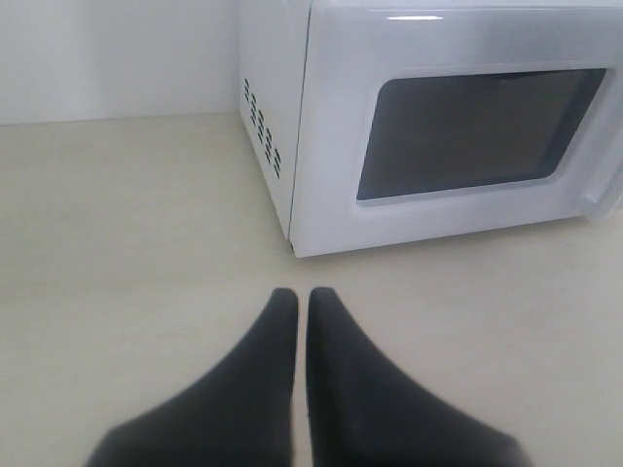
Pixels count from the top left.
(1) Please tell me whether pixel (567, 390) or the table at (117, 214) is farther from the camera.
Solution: table at (117, 214)
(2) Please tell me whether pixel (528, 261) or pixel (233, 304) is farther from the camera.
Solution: pixel (528, 261)
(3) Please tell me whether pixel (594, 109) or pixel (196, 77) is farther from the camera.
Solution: pixel (196, 77)
